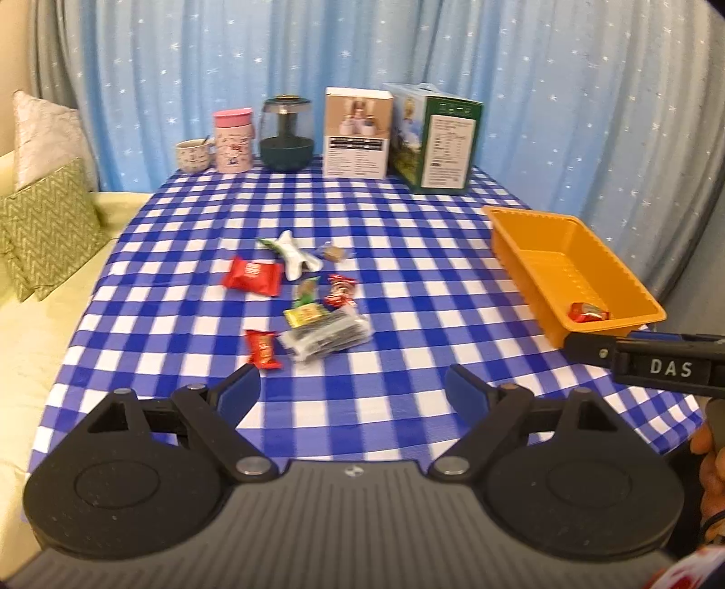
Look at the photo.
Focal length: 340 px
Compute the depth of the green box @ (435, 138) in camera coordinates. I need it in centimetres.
58.1
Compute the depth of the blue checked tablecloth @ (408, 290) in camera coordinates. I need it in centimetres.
42.1
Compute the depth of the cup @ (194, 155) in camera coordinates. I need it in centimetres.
65.7
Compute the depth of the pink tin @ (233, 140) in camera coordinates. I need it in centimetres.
65.1
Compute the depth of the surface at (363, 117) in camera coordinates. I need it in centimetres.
61.8
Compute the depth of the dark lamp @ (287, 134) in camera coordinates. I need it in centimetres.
67.8
